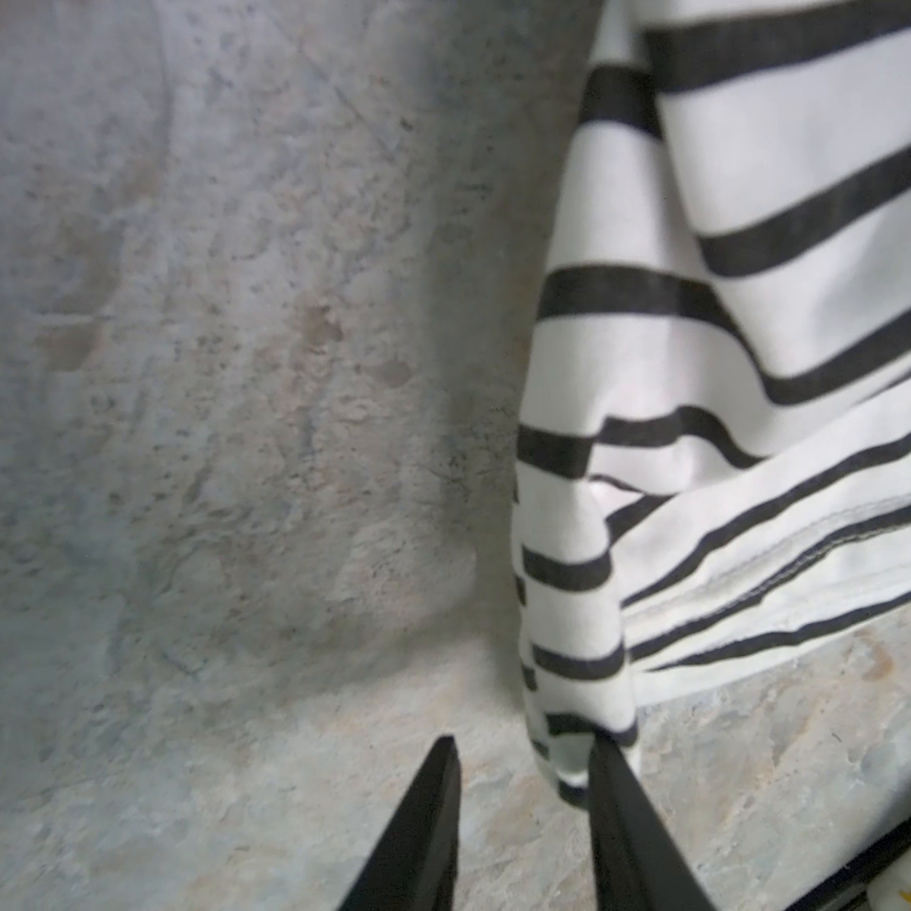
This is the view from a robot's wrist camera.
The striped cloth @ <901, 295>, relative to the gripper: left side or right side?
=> Should be right.
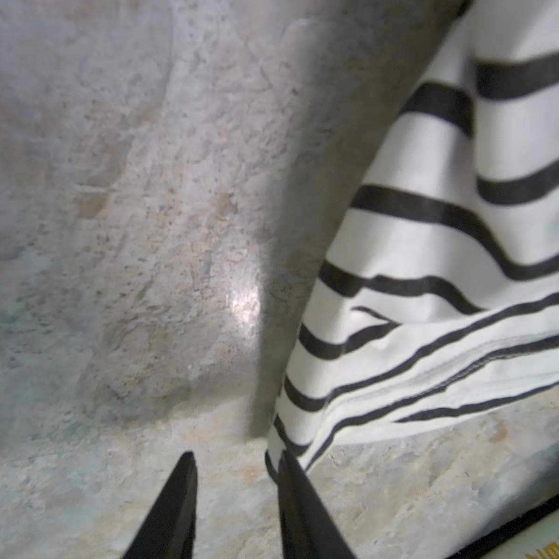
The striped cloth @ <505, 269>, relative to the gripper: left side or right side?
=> Should be right.
